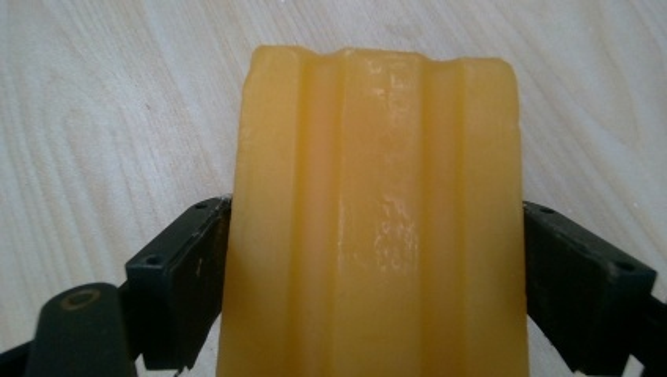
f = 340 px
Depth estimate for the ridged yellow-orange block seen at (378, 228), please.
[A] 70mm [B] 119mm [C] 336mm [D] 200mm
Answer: [A]
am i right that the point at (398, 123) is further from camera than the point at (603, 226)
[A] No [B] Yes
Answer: [A]
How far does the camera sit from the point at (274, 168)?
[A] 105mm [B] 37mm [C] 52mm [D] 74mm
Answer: [D]
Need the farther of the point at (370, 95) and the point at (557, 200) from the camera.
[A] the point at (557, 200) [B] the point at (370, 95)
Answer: [A]
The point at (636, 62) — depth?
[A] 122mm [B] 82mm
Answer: [A]
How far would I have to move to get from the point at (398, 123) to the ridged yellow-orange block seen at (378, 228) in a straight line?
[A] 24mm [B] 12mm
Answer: [A]
